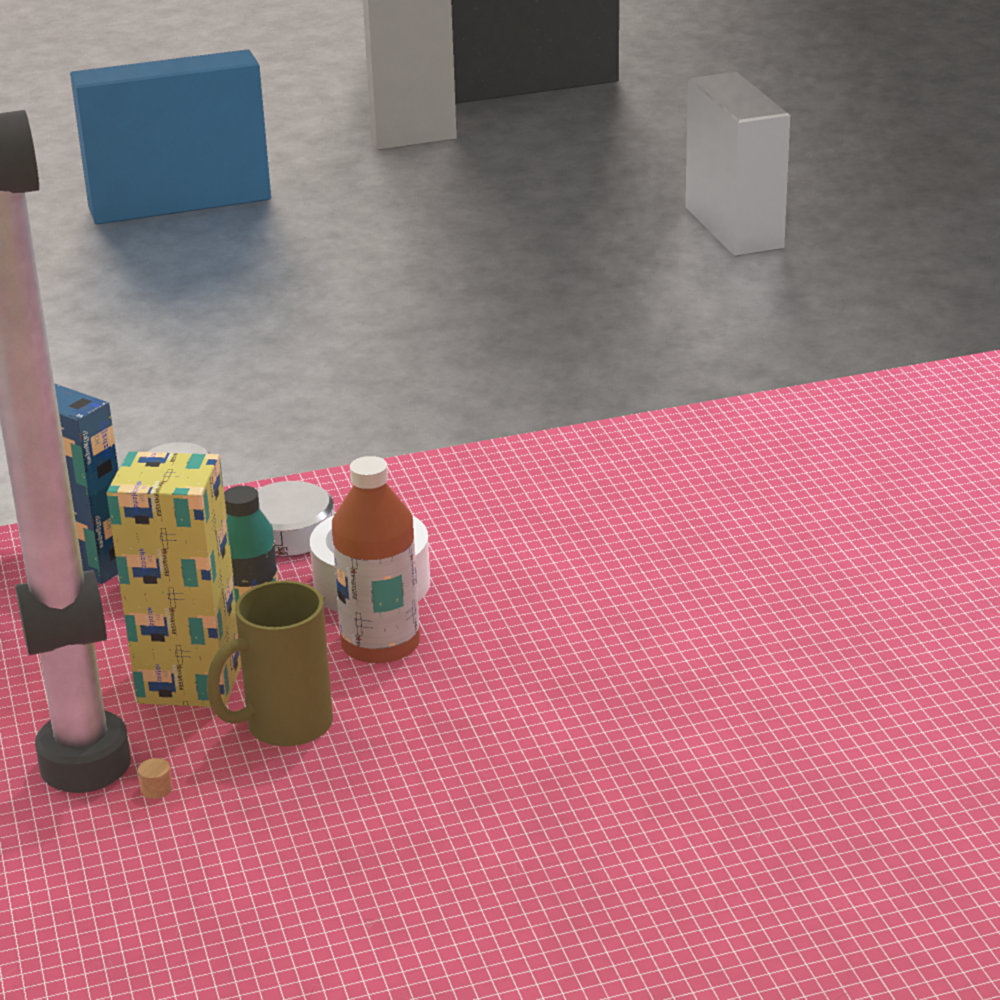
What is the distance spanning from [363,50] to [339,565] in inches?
135.74

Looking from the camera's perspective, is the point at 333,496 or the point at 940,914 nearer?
the point at 940,914

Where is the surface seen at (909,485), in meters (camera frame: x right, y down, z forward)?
(0.387, -0.014, 1.988)

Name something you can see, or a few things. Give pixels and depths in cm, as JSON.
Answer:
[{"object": "box", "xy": [174, 574], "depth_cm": 165.1}, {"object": "bottle", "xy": [375, 568], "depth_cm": 171.4}]

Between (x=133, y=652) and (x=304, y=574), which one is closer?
(x=133, y=652)

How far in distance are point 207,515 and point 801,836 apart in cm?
51.4

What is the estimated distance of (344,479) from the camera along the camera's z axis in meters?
2.027

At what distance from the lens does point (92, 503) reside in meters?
1.837

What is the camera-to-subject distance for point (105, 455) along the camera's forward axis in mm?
1833

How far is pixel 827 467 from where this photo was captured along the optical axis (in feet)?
6.631

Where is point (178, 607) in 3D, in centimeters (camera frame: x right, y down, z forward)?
(-25.5, 8.5, 166.7)

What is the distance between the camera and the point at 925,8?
16.864ft

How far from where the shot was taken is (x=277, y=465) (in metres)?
3.299

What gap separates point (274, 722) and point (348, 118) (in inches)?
122.63

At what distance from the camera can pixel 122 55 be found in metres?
5.002

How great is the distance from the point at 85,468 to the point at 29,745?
0.263 meters

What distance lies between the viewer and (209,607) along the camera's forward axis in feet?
5.459

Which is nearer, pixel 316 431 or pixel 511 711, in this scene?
pixel 511 711
